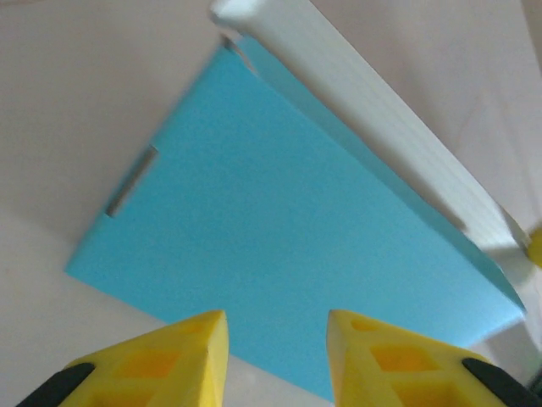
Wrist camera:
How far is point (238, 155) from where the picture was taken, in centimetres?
That's 12.7 centimetres.
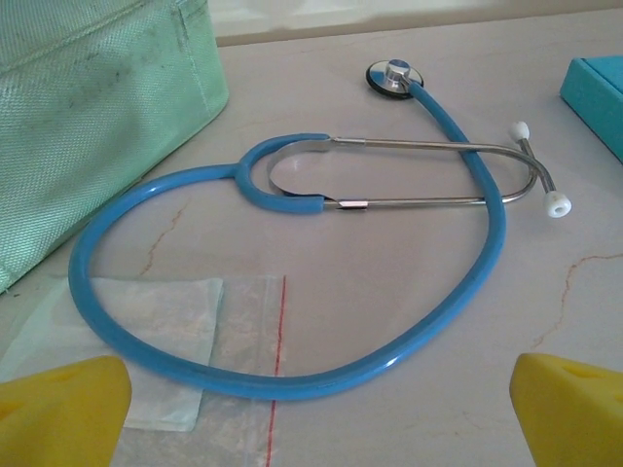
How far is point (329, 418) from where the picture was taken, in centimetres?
That's 14.5 centimetres.
